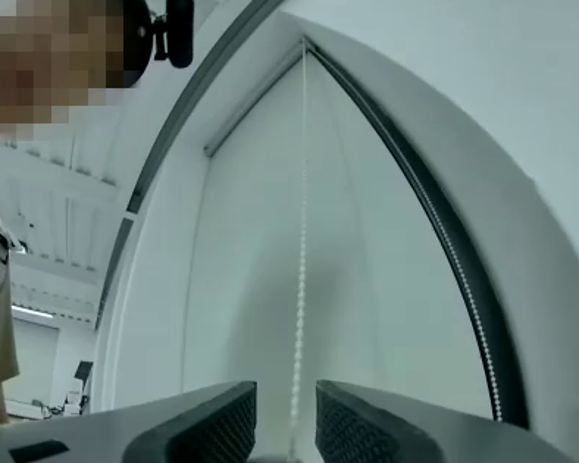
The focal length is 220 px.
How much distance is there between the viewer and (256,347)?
37.8 cm

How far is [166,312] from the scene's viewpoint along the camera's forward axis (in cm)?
64.9

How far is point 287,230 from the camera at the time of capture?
1.524ft

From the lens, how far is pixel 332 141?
481 millimetres

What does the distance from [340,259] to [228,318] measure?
1.029ft

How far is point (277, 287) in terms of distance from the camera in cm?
41.1

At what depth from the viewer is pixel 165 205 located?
2.837ft

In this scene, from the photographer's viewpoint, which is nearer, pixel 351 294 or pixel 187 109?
pixel 351 294

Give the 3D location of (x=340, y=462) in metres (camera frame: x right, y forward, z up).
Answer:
(0.024, 0.065, -0.100)

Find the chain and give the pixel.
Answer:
(303,240)

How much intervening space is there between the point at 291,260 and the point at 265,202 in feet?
0.738

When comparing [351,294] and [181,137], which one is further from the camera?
[181,137]

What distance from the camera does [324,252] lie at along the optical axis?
0.365m

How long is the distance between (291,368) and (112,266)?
10.101 ft

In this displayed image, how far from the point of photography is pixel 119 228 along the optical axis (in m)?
1.882

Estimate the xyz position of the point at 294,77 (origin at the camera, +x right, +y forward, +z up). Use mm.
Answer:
(23, 869, 648)

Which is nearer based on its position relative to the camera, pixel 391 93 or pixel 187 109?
pixel 391 93

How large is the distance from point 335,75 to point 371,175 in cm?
43.9
